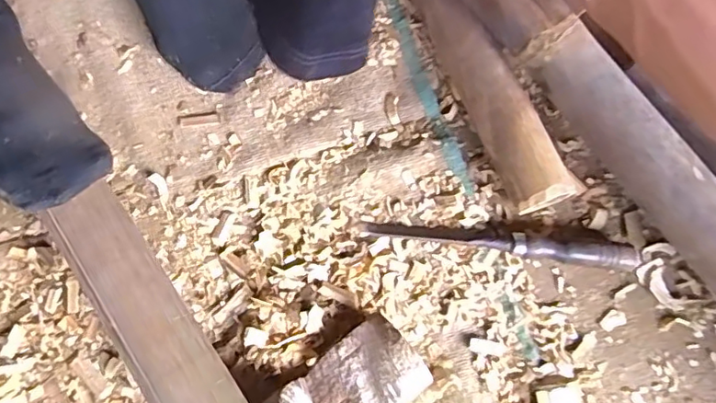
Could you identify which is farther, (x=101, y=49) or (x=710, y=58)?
(x=101, y=49)

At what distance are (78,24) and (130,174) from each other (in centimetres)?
16.0

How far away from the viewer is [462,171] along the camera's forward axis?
0.530m

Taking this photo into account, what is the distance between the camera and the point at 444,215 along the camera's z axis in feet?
1.711

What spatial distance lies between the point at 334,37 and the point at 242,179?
0.204m

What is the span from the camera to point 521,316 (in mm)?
508

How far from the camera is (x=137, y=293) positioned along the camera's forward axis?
0.392 meters

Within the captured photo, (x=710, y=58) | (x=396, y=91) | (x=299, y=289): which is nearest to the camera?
(x=710, y=58)

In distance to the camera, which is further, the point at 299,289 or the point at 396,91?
the point at 396,91

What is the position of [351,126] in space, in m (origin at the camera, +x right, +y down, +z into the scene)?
(-0.008, -0.070, 0.536)

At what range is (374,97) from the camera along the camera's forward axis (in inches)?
21.42

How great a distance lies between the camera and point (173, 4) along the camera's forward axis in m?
0.493

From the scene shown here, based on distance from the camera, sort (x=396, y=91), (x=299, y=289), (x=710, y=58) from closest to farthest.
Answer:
(x=710, y=58) → (x=299, y=289) → (x=396, y=91)

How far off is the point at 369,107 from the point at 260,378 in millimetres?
267

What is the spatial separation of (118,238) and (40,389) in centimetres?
15.1

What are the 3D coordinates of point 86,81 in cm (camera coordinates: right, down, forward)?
(-25.6, -11.2, 51.0)

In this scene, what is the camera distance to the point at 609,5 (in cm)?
30.2

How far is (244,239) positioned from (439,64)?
254 millimetres

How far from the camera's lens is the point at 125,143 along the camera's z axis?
501 mm

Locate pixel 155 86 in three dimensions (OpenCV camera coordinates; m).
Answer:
(-0.193, -0.108, 0.520)

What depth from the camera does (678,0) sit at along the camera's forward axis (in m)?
0.272

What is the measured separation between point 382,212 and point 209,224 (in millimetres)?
157

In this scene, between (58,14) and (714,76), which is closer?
(714,76)
